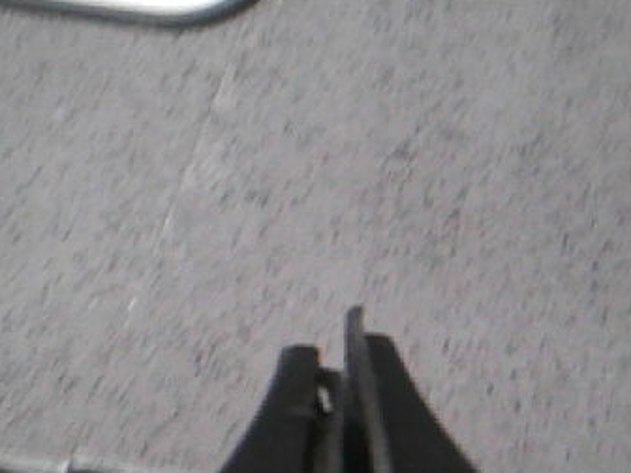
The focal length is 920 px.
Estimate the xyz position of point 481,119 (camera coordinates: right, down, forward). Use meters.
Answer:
(0.069, -0.049, 0.381)

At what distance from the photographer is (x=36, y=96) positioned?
392 millimetres

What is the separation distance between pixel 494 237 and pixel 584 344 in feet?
0.17

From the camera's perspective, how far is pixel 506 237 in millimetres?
345

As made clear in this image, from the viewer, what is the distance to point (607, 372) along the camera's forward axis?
312 millimetres

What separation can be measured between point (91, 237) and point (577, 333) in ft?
0.59

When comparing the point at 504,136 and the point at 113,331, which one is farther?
the point at 504,136

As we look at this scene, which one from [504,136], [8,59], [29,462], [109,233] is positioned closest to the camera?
[29,462]

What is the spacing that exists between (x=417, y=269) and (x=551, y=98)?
10.7 centimetres

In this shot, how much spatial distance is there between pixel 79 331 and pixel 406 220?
0.12 metres

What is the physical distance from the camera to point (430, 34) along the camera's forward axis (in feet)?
1.35

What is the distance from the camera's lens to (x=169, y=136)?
0.38 metres

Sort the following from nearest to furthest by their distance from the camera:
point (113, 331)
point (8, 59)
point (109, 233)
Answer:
point (113, 331) → point (109, 233) → point (8, 59)

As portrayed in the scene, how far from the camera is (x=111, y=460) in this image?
0.975 feet

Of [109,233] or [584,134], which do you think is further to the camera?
[584,134]

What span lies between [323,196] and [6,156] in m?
0.13

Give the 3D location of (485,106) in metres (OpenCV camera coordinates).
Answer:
(0.072, -0.055, 0.386)

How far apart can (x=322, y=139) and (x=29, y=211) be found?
0.12 meters

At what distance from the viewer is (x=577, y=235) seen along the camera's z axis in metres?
0.35

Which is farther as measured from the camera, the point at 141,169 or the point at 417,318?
the point at 141,169

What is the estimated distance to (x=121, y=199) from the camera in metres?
0.36

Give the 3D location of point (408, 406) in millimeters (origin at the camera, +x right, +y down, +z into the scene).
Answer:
(9, 17, 96)

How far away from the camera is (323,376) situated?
0.350 feet
